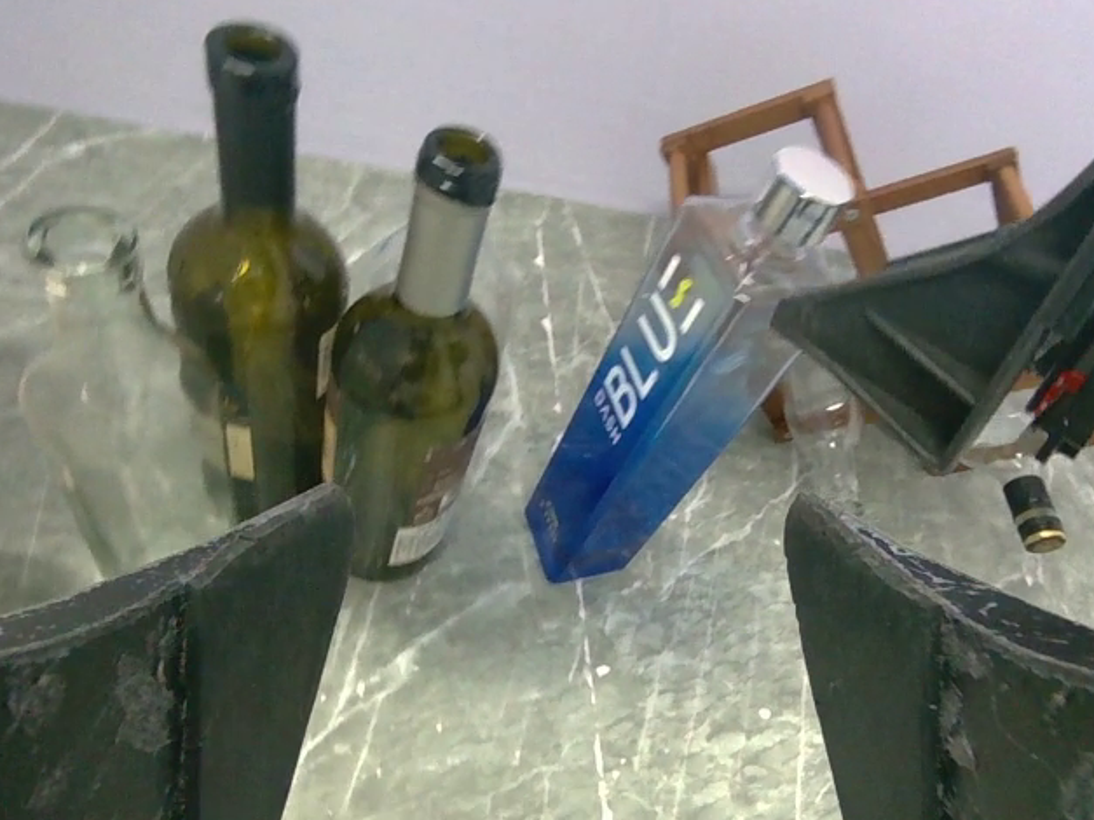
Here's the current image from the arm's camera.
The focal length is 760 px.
As a shutter curtain closes across the frame starting from the right, which is hidden last, the wine bottle seen at 412,382 or the blue bottle seen at 695,362?
The wine bottle.
If the photo were cut along a vertical line running between the silver cap seen at 808,192 and the wine bottle seen at 412,382, which piece would hold the silver cap seen at 808,192, the right or left one?
Right.
If someone assumed the blue bottle seen at 695,362 was exactly as large as the silver cap seen at 808,192, would they underestimate or overestimate the size of the blue bottle seen at 695,362?
Underestimate.
In a Cartesian frame with y pointing up over the image, would subtracting the y of the blue bottle seen at 695,362 from the y of the silver cap seen at 808,192 give a negative or positive number?
Positive.
